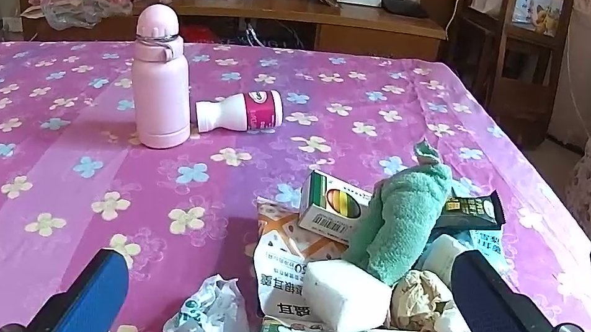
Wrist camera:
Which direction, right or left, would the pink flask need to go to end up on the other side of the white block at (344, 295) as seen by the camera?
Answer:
right
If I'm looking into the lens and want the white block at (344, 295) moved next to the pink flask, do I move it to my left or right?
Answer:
right
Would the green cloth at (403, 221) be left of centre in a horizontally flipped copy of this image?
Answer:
yes
